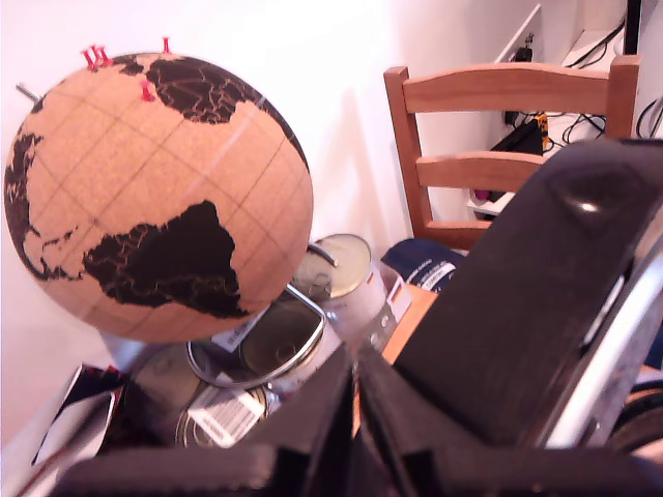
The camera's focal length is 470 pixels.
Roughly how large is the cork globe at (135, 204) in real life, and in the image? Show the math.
Real size: about 22.1 cm
Endpoints: (15, 245), (301, 150)
Apparent size = sqrt((301 - 15)^2 + (245 - 150)^2) = 301 px
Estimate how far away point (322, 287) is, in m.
0.532
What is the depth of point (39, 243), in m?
0.317
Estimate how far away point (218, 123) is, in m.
0.323
